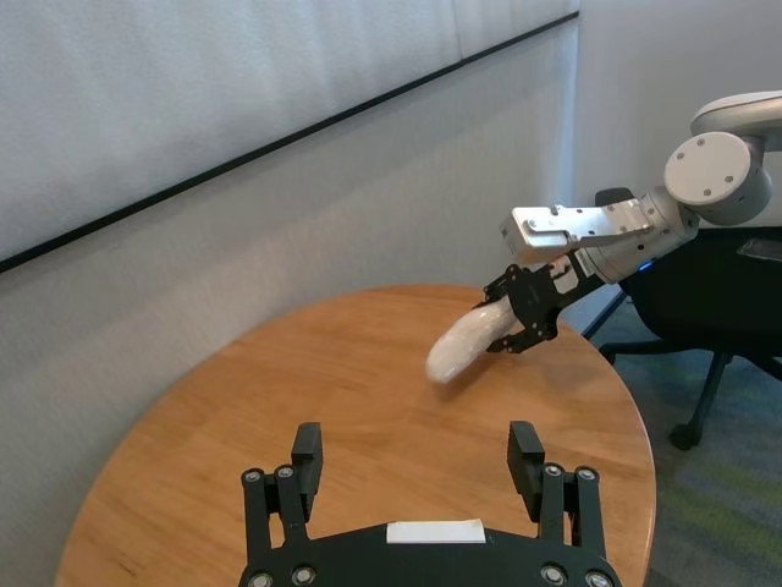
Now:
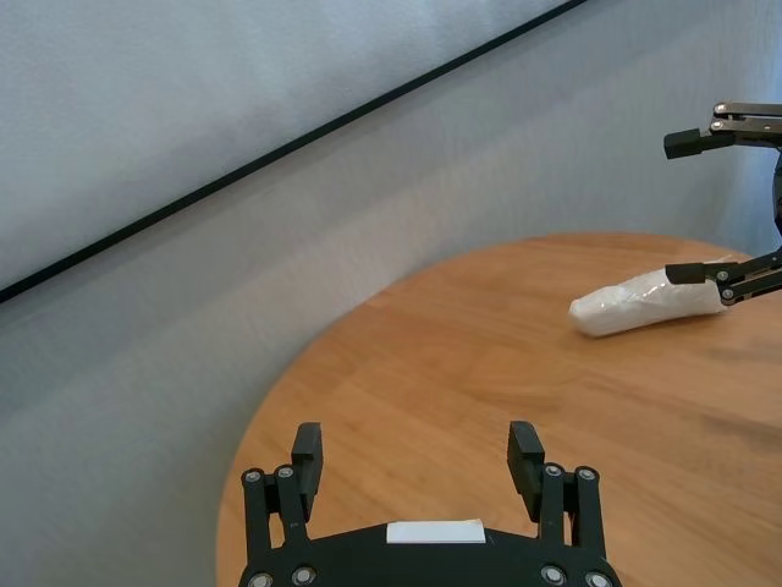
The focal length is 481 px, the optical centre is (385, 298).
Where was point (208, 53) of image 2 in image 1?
[47, 113]
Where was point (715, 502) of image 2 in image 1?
[498, 506]
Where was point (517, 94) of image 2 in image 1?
[357, 162]
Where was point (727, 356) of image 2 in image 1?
[513, 388]
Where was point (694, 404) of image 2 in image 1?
[489, 429]
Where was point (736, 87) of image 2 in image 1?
[534, 162]
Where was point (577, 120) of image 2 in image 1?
[410, 184]
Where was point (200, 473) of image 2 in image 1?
[30, 549]
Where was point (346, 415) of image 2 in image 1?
[197, 466]
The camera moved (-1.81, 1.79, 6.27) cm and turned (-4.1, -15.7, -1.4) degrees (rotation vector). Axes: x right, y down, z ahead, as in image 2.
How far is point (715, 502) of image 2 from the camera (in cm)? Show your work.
Same point in image 1: (498, 506)
Lens distortion: small
Corrected for the turn = (498, 506) rotated by (4.1, 15.7, 1.4) degrees = (639, 491)
Shift in x = 639 - 715 = -76 px
Pixels from centre = 639 - 385 = 254 px
Depth = (focal length · move right - pixels from centre · move ahead) / shift = (481 · (-1.81) - 254 · 6.27) / (-76) = (-870.61 - 1592.58) / (-76) = -2463.19 / (-76) = 32.4 cm
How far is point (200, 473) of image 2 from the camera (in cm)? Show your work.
Same point in image 1: (30, 549)
Lens distortion: small
Corrected for the turn = (30, 549) rotated by (4.1, 15.7, 1.4) degrees = (206, 470)
Shift in x = 206 - 200 = 6 px, too small to triangulate
Depth by eye ≈ 67.9 cm
